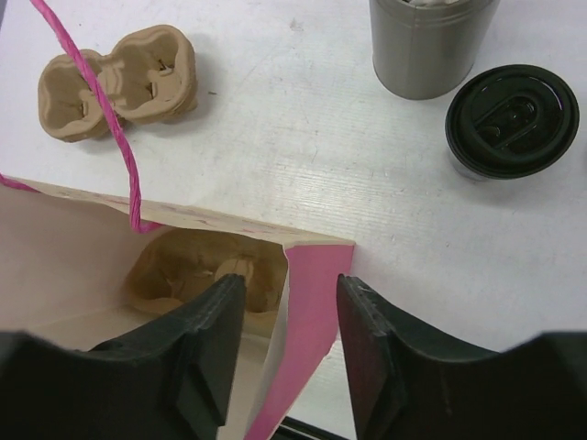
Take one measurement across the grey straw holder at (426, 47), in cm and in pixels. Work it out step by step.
Physical span ≈ 9.4 cm
Opposite edges: (372, 49), (478, 49)
Span in the image = 478 - 372 = 106 px
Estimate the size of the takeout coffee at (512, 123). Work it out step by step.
Physical span ≈ 8.5 cm
Opposite edges: (512, 65), (512, 179)
Span in the image = 179 - 65 = 114 px
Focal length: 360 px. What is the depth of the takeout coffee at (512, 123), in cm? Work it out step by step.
Distance = focal length × physical span / span in the image = 360 × 8.5 / 114 = 26.8 cm
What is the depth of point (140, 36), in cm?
41.5
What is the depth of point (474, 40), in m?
0.300
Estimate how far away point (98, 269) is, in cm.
31.9
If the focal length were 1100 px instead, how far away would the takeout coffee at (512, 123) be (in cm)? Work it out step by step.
Distance = focal length × physical span / span in the image = 1100 × 8.5 / 114 = 82.0 cm
